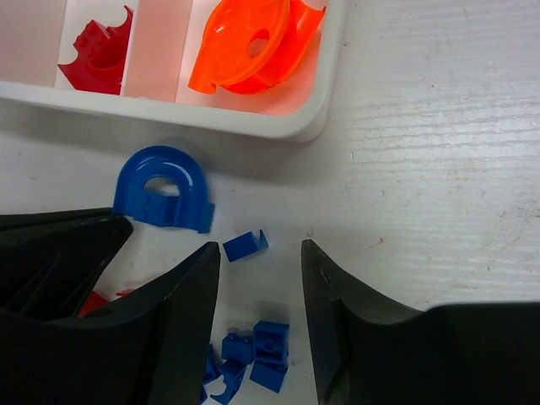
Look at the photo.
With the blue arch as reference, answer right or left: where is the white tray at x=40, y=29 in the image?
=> left
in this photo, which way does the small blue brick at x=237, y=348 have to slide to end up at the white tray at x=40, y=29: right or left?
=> left
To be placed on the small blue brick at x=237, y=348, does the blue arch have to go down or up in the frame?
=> down
